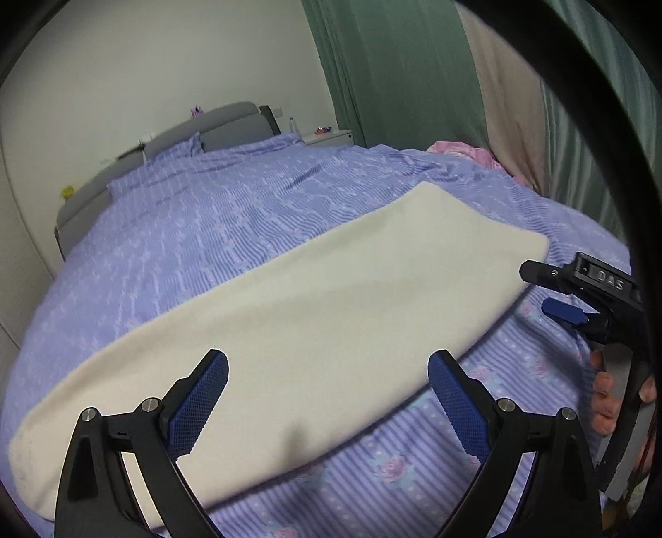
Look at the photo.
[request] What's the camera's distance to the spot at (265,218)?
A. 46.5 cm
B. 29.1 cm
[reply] A
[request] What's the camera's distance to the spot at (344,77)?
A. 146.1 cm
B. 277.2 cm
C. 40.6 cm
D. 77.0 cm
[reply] A
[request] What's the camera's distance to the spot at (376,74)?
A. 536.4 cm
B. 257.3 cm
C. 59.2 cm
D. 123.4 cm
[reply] D
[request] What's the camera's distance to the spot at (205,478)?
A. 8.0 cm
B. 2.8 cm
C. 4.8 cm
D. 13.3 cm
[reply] D
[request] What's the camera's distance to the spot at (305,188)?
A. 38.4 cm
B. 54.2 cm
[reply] B
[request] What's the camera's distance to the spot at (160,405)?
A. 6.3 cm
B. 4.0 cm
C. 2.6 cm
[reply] A
